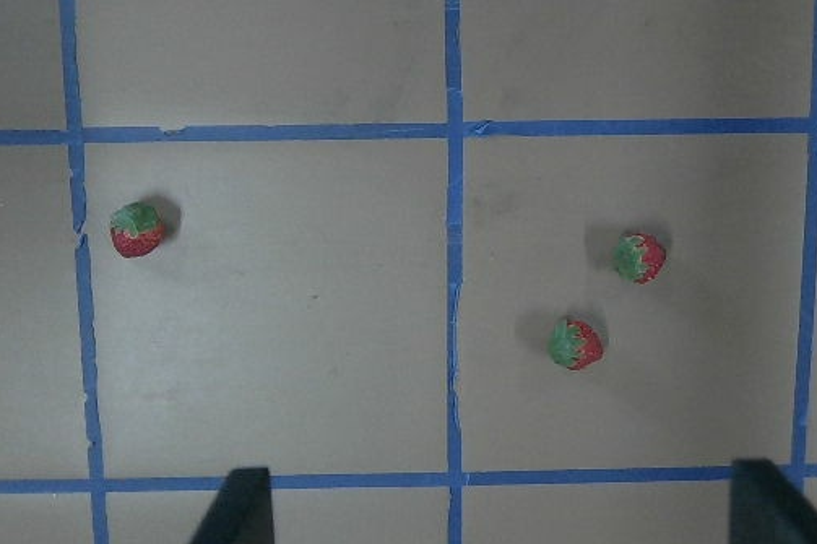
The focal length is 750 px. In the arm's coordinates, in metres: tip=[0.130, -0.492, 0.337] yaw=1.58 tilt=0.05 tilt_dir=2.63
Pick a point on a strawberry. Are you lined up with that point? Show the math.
Strawberry: at (135, 224)
Spot straight below the gripper: (450, 267)
Gap right in the picture ~ -0.193 m
Gap up in the picture ~ 0.036 m
Picture right, in the arm's axes = (cos(yaw), sin(yaw)) = (cos(1.58), sin(1.58)) = (-0.009, 1.000)
Picture up, in the arm's axes = (-sin(yaw), cos(yaw)) = (-1.000, -0.009)
Move = gap right * picture right + gap up * picture up = -0.193 * (-0.009, 1.000) + 0.036 * (-1.000, -0.009) = (-0.034, -0.193) m
Goal = tip + move = (0.130, -0.492) + (-0.034, -0.193) = (0.096, -0.685) m
Length of the move = sqrt((-0.034)**2 + (-0.193)**2) = 0.196 m
Lined up (within 0.02 m)? 0.196 >= 0.02, so no
